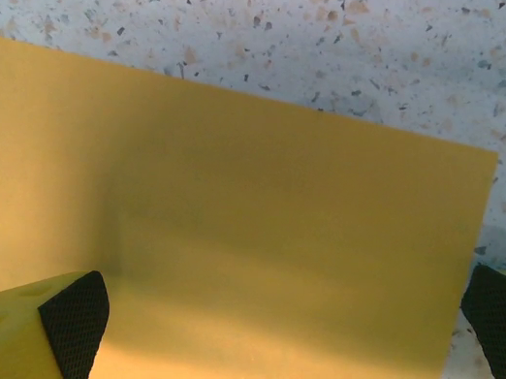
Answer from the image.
[INFO] distance camera to the paper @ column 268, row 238: 98mm
[INFO] planar end effector move to the paper: Left 5mm; up 8mm
